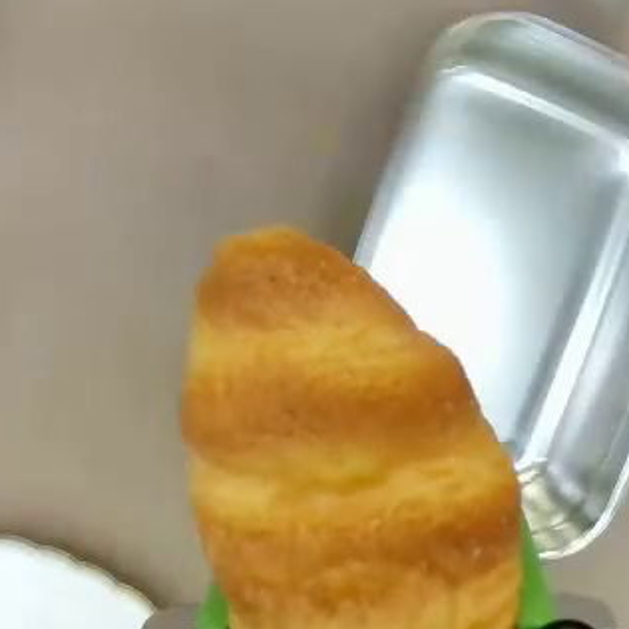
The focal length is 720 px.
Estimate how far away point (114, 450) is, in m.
0.290
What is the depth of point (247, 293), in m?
0.105
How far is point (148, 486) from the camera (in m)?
0.296
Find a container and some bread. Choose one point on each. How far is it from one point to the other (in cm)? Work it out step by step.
Container: pixel (548, 267), depth ≈ 29.3 cm
Bread: pixel (353, 504), depth ≈ 9.9 cm
Gap in the image plane ≈ 10.4 cm
Depth gap = 29.3 - 9.9 = 19.4 cm
Straight-line distance = √(gap in the image plane² + depth gap²) = √(10.4² + 19.4²) = 22.0 cm
